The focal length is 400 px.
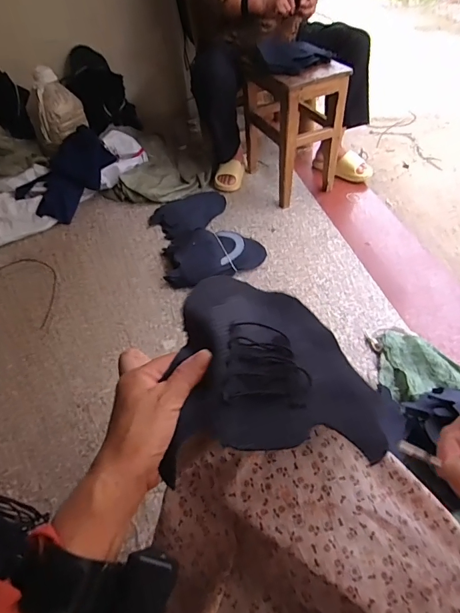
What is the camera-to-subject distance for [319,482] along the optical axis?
0.324m

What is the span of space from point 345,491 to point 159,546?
18.2 centimetres

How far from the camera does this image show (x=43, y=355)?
1.086 metres

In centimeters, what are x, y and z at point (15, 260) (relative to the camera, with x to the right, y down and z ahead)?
(-71.8, -15.4, 134.6)

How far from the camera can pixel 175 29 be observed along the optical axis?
5.944 feet

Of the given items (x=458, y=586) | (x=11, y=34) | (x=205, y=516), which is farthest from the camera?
(x=11, y=34)

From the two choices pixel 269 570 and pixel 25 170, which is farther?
pixel 25 170

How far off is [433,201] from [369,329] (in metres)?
0.762

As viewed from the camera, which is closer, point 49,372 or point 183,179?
point 49,372

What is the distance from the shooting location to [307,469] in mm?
327

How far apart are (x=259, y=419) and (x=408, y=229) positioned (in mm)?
1230

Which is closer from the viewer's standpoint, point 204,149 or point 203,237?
point 203,237

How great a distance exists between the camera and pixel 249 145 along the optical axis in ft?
5.112

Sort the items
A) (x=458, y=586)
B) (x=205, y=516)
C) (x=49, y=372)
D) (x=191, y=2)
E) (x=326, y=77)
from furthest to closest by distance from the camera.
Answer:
(x=191, y=2), (x=326, y=77), (x=49, y=372), (x=205, y=516), (x=458, y=586)

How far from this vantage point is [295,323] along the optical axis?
420 mm

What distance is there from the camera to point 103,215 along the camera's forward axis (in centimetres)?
150.1

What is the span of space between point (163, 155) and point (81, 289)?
727 mm

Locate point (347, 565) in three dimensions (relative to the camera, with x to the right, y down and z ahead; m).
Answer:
(0.086, 0.191, 0.298)

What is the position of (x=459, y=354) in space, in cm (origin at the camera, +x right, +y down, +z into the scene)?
(56.8, 11.9, 100.1)

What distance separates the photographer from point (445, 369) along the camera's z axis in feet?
3.082

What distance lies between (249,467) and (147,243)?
3.760 feet

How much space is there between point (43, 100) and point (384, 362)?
57.92 inches

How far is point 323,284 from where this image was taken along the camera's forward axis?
1.193 m
